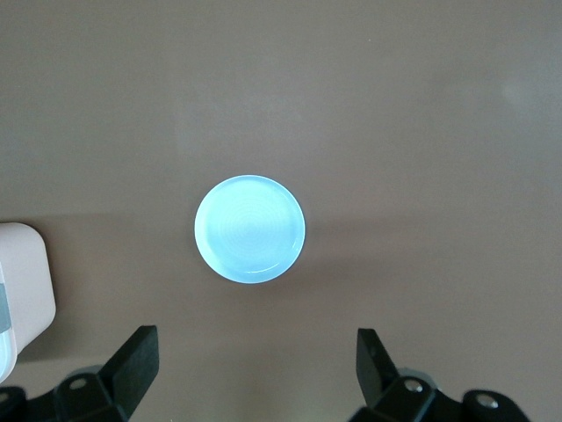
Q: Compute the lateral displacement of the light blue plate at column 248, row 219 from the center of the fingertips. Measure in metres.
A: left 0.044 metres
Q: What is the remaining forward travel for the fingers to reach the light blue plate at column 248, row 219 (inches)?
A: roughly 16.7 inches
